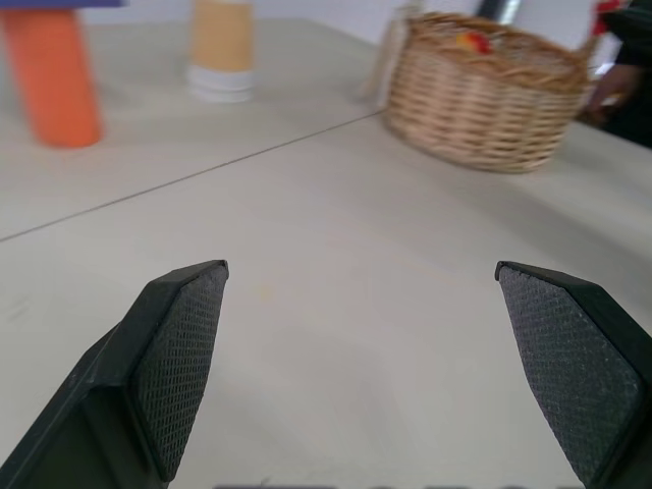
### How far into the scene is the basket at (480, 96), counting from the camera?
The basket at (480, 96) sits about 36.0 cm away.

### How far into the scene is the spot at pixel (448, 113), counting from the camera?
The spot at pixel (448, 113) sits about 37.8 cm away.

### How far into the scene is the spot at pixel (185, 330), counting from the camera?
The spot at pixel (185, 330) sits about 7.6 cm away.

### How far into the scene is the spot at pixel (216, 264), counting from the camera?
The spot at pixel (216, 264) sits about 10.0 cm away.

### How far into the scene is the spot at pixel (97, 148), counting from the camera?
The spot at pixel (97, 148) sits about 31.1 cm away.

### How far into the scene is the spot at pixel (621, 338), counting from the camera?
The spot at pixel (621, 338) sits about 6.4 cm away.

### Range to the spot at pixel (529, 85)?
Estimated at 34.8 cm.

